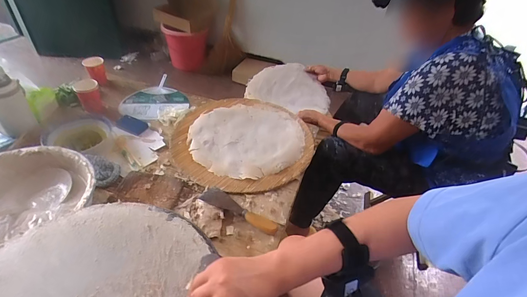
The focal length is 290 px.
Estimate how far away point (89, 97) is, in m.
0.96
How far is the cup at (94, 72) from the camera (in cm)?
114.7
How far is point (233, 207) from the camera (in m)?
0.70
